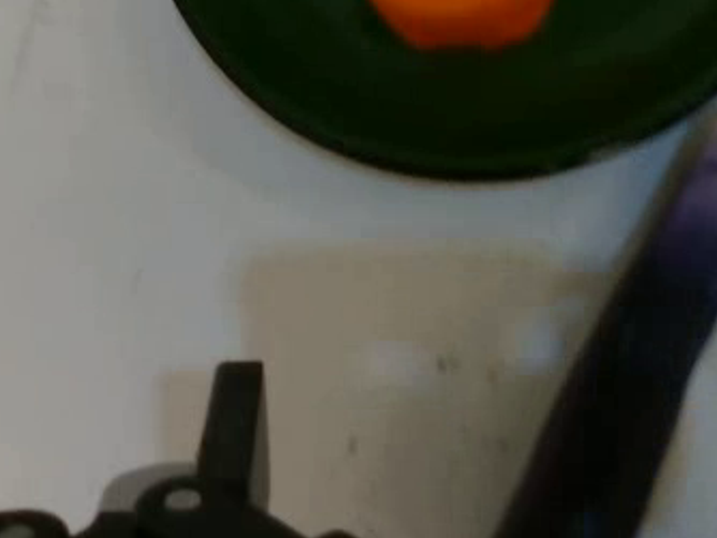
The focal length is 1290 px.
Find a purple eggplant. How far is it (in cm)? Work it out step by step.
Pixel: (675, 301)
Edges: (606, 305), (704, 349)
Apparent span = √((704 - 606)² + (349 - 305)²) = 107 px
True span ≈ 3.0 cm
Depth = focal length × true span / apparent span = 1290 × 3.0 / 107 = 36.2 cm
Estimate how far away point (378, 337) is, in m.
0.431
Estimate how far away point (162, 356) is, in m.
0.451
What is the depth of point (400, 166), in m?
0.404
